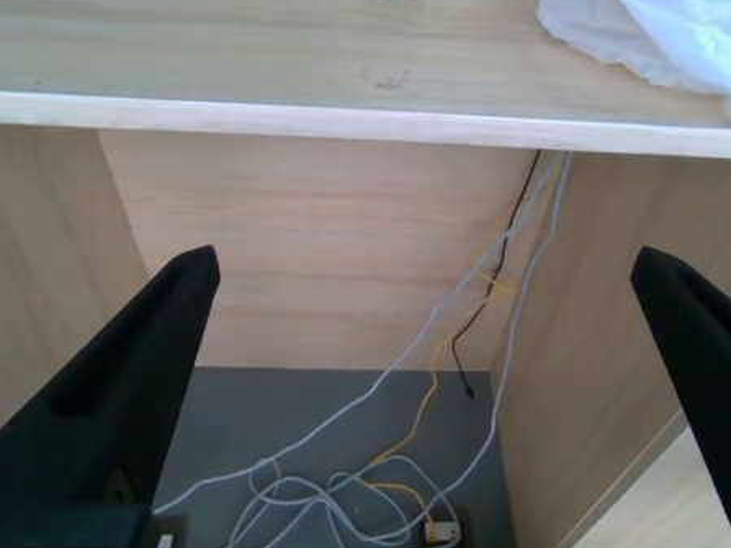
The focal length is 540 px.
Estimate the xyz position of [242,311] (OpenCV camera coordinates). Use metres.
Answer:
(-0.255, 0.083, 1.188)

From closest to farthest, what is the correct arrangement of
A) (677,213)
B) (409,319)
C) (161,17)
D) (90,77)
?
(90,77) < (161,17) < (677,213) < (409,319)

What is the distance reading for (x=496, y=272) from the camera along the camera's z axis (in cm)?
108.4

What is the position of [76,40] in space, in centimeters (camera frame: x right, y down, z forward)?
(-18.4, -14.9, 36.7)

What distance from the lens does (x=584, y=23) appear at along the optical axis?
36.8cm

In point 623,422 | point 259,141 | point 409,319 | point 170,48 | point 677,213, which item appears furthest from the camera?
point 409,319

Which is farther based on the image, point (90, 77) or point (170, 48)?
point (170, 48)

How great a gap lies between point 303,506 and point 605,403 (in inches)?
26.06

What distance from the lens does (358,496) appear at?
1130 millimetres

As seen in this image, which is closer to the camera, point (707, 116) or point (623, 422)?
point (707, 116)

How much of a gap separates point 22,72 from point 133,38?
0.238 feet

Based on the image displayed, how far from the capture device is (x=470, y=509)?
111.6 cm

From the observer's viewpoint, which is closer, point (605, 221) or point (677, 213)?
point (677, 213)

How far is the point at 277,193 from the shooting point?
3.165 ft

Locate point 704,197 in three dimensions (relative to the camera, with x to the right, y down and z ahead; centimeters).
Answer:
(34.5, -7.7, 54.6)

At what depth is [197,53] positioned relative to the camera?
14.16 inches

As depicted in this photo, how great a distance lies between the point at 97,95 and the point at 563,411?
0.801m

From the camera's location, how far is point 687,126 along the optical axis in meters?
0.312

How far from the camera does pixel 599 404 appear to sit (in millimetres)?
753

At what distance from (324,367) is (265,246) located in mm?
398

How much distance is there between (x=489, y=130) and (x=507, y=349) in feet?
3.037

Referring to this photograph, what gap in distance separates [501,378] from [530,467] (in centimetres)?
23.9

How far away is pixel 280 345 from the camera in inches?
49.91
